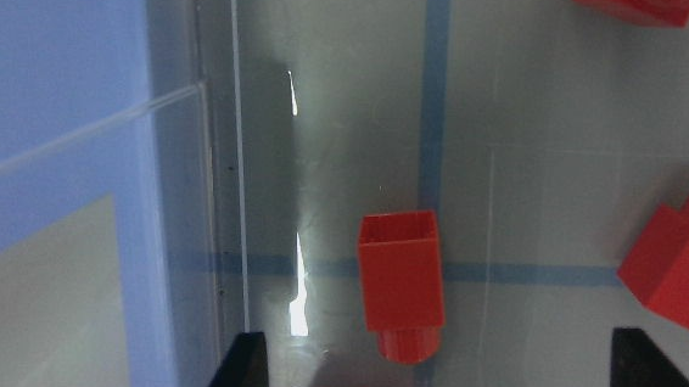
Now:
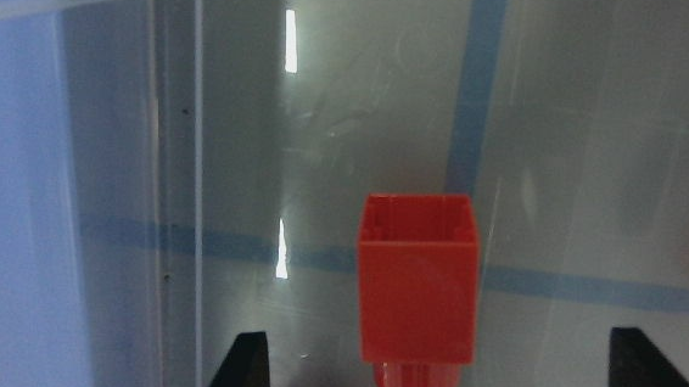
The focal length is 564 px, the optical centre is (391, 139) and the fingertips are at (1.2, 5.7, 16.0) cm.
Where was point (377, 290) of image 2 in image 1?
[374, 278]
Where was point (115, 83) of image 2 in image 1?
[185, 153]
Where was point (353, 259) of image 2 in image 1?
[358, 266]
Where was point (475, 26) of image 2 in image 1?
[426, 92]
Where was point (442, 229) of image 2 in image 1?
[416, 234]
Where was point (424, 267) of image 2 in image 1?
[403, 257]
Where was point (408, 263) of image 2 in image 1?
[392, 256]
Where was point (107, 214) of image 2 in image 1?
[183, 249]
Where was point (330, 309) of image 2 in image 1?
[345, 306]
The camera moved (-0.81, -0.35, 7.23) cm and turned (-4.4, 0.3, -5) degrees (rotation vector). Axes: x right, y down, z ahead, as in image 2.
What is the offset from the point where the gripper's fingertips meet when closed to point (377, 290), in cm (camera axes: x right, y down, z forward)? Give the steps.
In image 1: (374, 278)
Lens distortion: small
With the camera's turn undone = (374, 278) rotated by (4.4, -0.3, 5) degrees = (361, 231)
Shift in y = 231 − 290 = -59 px
Pixels from centre = 231 − 139 = 92 px
Depth = (focal length × move down − pixels from centre × move ahead) / shift = (564 × (-0.35) − 92 × 7.23) / (-59) = (-197.4 − 665.16) / (-59) = -862.56 / (-59) = 14.6 cm
Right of the camera = (x − centre x) × depth / focal length = (377 − 391) × 14.6 / 564 = -0.4 cm
Down from the camera = (y − centre y) × depth / focal length = (290 − 139) × 14.6 / 564 = 3.9 cm
Offset = (right, down, depth) − fingertips = (-0.4, 3.9, 14.6) − (1.2, 5.7, 16.0) = (-1.6, -1.8, -1.4) cm
Is that point where the fingertips would close? no
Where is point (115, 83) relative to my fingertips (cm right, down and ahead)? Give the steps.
In image 1: (185, 153)
Lens distortion: small
With the camera's turn undone = (185, 153) rotated by (4.4, -0.3, 5) degrees = (183, 91)
Shift in x = 183 − 115 = 68 px
Pixels from centre = 183 − 391 = -208 px
Depth = (focal length × move right − pixels from centre × move ahead) / shift = (564 × (-0.81) − (-208) × 7.23) / 68 = (-456.84 − (-1503.84)) / 68 = 1047 / 68 = 15.4 cm
Right of the camera = (x − centre x) × depth / focal length = (115 − 391) × 15.4 / 564 = -7.5 cm
Down from the camera = (y − centre y) × depth / focal length = (83 − 139) × 15.4 / 564 = -1.5 cm
Offset = (right, down, depth) − fingertips = (-7.5, -1.5, 15.4) − (1.2, 5.7, 16.0) = (-8.7, -7.2, -0.6) cm
Is that point where the fingertips would close? no
